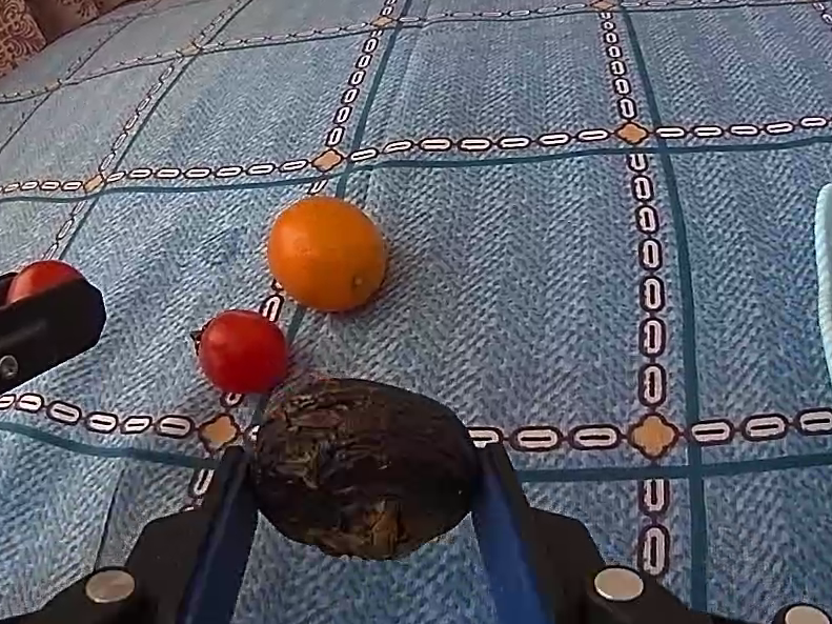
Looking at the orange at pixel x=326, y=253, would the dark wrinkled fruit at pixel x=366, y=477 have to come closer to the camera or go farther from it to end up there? farther
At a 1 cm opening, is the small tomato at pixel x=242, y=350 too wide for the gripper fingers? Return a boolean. true
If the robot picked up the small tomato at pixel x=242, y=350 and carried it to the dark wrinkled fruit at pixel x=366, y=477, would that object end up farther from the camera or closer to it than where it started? closer
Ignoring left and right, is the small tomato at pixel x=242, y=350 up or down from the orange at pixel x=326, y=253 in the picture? down
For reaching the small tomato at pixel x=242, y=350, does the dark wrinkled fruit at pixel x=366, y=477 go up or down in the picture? up
